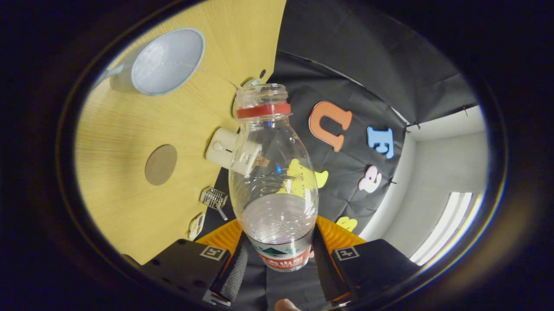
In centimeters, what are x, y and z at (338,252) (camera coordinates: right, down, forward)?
(3.5, 6.4, 6.3)

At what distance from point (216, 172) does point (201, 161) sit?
231 millimetres

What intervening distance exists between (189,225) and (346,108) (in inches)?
50.93

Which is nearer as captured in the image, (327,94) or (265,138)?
(265,138)

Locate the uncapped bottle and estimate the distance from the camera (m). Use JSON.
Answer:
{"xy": [273, 172], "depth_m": 0.079}

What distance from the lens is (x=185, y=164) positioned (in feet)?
1.231

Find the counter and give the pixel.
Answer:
(125, 129)

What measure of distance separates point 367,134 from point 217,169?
111.8 centimetres

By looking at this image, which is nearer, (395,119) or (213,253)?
(213,253)

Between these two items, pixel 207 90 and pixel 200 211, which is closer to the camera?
pixel 207 90

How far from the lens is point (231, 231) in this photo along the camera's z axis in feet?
0.327

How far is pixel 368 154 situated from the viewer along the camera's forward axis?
1007 mm

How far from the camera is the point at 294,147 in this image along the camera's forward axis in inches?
3.31

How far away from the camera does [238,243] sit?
8.4 centimetres

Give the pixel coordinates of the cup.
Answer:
[166,60]

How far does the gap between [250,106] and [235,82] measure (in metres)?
0.482

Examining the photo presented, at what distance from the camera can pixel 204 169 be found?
537mm

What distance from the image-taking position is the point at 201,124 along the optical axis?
37.6 centimetres

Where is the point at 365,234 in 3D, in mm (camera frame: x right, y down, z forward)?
(969, 975, 1215)

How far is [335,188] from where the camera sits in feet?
3.156
